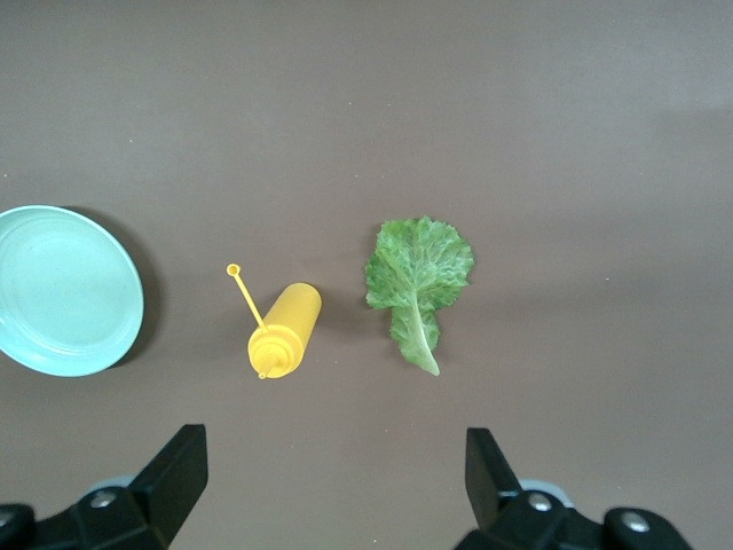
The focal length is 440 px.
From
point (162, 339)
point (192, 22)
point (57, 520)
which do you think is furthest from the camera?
point (162, 339)

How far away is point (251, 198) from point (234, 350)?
7.14 inches

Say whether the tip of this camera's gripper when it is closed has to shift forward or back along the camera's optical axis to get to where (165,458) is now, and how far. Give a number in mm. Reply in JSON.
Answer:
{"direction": "back", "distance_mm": 39}

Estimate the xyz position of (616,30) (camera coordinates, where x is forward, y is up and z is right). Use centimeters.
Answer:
(43.6, 24.5, 24.6)

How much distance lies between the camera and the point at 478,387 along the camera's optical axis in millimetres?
535

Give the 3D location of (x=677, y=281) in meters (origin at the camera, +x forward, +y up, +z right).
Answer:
(0.497, -0.005, 0.349)

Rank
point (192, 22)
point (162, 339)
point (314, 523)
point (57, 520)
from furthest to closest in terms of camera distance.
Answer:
point (314, 523) > point (162, 339) > point (192, 22) > point (57, 520)

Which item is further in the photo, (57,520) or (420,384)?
(420,384)

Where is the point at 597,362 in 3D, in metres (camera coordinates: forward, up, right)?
(0.524, -0.102, 0.271)

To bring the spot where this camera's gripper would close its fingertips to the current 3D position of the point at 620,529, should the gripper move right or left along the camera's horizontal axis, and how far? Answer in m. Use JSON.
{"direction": "right", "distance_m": 0.064}

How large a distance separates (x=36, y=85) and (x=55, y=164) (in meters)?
0.080

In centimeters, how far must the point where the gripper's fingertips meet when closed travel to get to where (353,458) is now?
43.5

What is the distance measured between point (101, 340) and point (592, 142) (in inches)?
23.46

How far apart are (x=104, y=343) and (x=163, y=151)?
23.6 centimetres

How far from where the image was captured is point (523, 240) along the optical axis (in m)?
0.489

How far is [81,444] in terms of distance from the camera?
566 millimetres

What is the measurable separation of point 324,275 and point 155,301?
0.203 meters

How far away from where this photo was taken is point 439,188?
0.477m

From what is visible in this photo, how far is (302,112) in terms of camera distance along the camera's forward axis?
46.1 centimetres

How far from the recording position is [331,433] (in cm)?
55.4

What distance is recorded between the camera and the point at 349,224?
0.488 m

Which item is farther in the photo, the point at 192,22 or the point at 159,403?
the point at 159,403

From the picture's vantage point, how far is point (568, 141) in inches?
18.22

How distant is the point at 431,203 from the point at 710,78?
0.306 meters

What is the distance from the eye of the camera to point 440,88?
45.3 centimetres

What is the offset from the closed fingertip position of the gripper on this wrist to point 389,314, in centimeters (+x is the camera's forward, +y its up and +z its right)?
(35.0, 1.6, 3.5)
